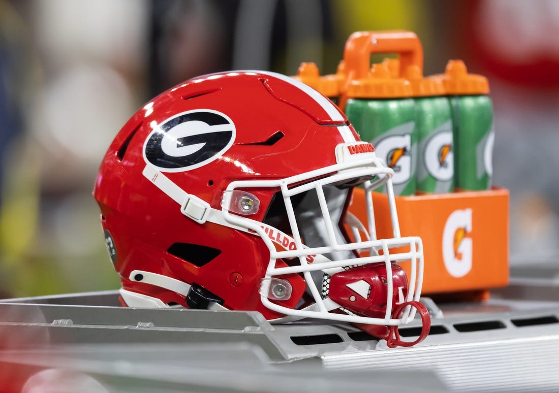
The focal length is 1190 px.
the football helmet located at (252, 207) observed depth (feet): 3.9
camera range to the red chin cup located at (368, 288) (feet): 4.0
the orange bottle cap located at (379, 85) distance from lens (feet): 4.4
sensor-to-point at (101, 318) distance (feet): 4.0
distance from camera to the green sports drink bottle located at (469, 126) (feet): 4.6
